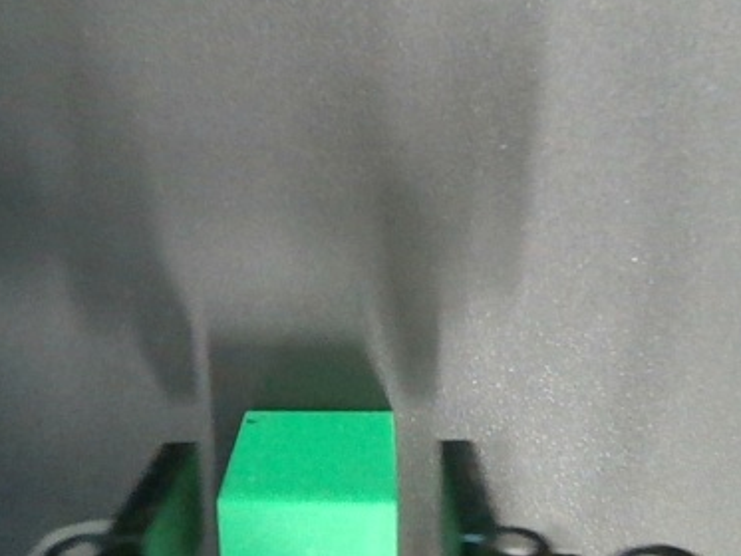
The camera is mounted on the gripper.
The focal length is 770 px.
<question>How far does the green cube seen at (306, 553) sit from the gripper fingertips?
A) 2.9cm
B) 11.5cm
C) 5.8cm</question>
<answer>A)</answer>
